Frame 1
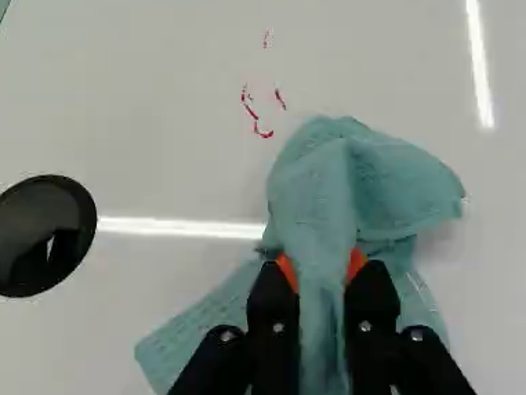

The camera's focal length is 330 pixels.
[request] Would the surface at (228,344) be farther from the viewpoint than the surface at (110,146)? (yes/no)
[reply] No
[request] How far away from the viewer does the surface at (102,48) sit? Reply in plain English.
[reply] I'd say 31.9 centimeters.
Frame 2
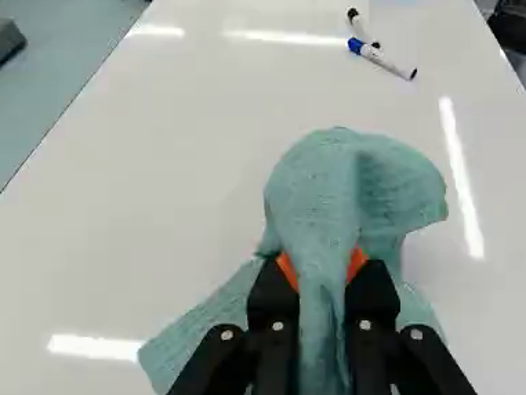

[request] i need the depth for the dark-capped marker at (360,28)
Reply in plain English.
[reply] Estimated at 50.6 centimeters.
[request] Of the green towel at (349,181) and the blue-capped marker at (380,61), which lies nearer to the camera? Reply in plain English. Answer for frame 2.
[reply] I'd say the green towel.
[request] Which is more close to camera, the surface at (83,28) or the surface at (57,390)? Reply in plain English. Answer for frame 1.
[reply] The surface at (57,390) is in front.
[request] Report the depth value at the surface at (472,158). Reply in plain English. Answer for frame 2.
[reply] 34.0 centimeters from the camera.
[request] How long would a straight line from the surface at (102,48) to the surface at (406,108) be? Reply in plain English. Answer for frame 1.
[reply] Close to 27.2 centimeters.
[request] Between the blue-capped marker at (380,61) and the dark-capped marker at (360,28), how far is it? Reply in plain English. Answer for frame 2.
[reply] approx 9.0 centimeters
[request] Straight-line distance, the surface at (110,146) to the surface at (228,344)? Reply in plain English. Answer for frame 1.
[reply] It comes to 21.2 centimeters.
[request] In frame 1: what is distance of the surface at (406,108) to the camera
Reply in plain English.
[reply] About 25.1 centimeters from the camera.
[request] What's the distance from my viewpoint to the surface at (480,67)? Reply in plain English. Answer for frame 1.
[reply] The camera is 25.2 centimeters from the surface at (480,67).
